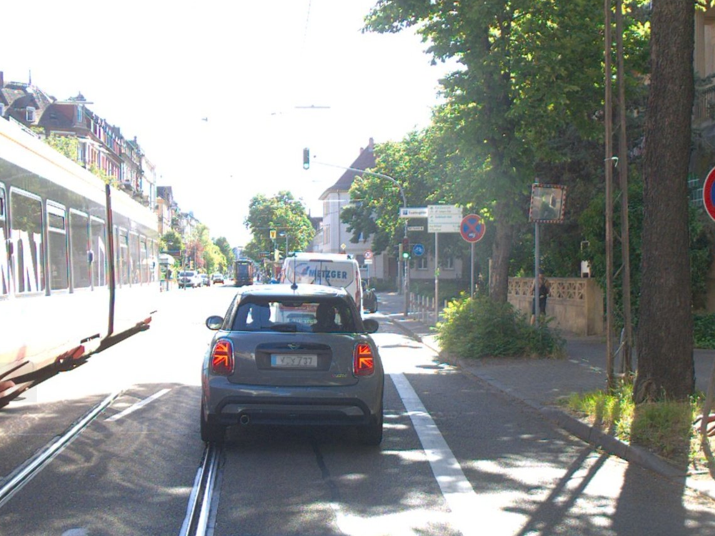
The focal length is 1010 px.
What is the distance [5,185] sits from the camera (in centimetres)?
1136

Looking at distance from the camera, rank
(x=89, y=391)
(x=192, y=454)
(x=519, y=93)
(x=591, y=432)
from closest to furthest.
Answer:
(x=192, y=454)
(x=591, y=432)
(x=89, y=391)
(x=519, y=93)

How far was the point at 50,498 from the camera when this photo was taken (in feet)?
22.4

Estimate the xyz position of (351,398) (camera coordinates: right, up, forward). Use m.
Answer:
(-0.05, -1.09, 8.82)

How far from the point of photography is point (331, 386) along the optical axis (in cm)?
891

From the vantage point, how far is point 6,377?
441 inches

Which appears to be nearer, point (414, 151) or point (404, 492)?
point (404, 492)

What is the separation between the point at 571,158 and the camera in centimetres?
2421

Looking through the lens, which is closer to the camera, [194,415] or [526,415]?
[194,415]

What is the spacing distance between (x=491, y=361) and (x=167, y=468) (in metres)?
12.0

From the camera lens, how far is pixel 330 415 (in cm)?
880

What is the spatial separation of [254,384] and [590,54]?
47.5ft

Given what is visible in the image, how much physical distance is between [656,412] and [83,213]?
33.5 feet

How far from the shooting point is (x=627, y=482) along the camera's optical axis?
818 cm

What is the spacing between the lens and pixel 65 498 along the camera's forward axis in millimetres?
6848

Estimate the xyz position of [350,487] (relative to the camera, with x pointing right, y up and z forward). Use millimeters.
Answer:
(-60, -1717, 8255)

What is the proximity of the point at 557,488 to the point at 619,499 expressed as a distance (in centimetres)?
46

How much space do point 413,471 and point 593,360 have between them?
1100 centimetres

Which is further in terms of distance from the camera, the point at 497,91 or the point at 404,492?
the point at 497,91

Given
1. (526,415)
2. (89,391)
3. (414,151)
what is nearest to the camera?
(526,415)

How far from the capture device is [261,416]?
347 inches

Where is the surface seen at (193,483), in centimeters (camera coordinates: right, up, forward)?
(-122, -153, 745)

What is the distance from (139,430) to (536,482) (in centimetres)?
412
